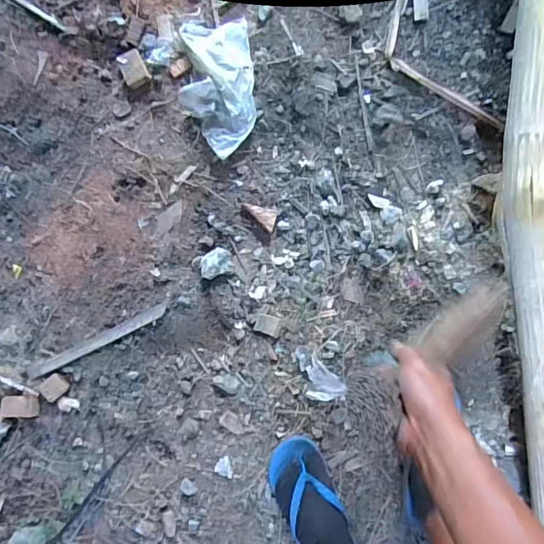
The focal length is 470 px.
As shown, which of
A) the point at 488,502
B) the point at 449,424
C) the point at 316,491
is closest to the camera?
the point at 488,502

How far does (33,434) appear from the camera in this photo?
2.864 feet

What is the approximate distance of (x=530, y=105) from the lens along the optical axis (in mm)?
687

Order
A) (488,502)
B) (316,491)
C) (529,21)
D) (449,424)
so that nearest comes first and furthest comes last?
(488,502) → (449,424) → (529,21) → (316,491)

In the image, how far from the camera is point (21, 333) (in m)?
0.863

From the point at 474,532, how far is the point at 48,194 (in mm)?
827

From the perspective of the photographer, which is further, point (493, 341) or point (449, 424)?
point (493, 341)

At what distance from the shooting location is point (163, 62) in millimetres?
842

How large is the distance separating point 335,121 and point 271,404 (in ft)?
1.744

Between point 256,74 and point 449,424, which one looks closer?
point 449,424

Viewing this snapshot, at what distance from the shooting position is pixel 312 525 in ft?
2.641

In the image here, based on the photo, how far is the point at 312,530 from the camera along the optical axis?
2.651 feet

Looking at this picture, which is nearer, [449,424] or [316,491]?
[449,424]

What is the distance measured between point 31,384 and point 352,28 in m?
0.872

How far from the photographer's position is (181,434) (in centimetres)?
86.7

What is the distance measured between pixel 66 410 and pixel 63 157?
1.524 ft

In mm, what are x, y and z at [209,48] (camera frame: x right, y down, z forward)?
(-108, -391, 820)

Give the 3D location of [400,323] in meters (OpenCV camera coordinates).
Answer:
(0.239, 0.096, 0.875)

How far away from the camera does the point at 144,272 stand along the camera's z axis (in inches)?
33.82

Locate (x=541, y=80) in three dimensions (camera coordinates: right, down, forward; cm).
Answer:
(39.1, -27.8, 68.0)

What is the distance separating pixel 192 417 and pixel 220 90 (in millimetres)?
588

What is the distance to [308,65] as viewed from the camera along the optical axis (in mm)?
856

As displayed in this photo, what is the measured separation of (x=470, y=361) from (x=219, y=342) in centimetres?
46.5
